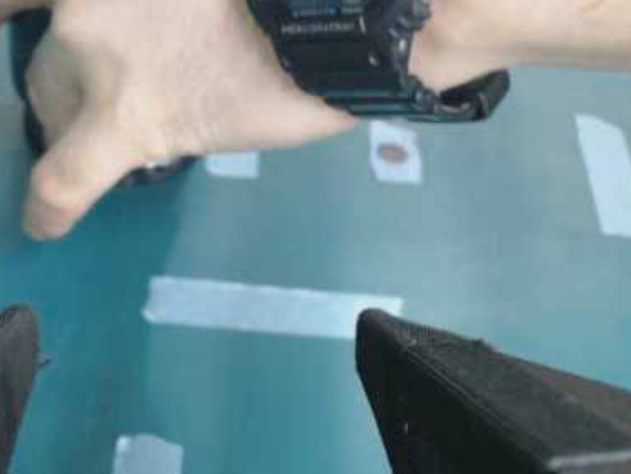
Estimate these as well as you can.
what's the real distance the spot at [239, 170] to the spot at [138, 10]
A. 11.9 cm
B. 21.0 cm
A
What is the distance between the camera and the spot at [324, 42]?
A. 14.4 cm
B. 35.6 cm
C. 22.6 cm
C
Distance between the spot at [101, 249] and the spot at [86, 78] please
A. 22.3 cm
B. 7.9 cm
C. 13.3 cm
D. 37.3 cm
B
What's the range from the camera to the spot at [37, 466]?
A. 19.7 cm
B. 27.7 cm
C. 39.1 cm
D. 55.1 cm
B
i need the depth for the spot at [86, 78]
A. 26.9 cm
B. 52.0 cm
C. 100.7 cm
A
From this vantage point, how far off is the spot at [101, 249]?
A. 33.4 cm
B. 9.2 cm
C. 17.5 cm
A
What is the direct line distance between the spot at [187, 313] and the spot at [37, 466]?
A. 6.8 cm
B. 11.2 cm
A
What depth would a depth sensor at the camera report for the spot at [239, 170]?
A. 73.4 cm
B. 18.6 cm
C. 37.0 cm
C
